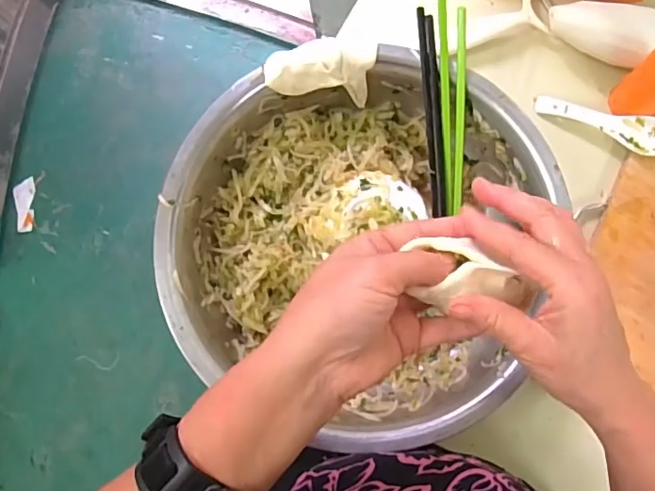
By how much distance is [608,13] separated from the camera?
47.4 centimetres

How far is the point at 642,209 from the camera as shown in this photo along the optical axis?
0.503 metres

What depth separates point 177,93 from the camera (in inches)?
52.43

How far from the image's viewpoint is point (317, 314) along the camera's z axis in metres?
0.267

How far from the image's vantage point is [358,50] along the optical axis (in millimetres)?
455

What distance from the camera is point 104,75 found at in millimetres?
1365

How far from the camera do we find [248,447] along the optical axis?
10.55 inches

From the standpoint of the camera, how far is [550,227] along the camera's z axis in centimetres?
29.4
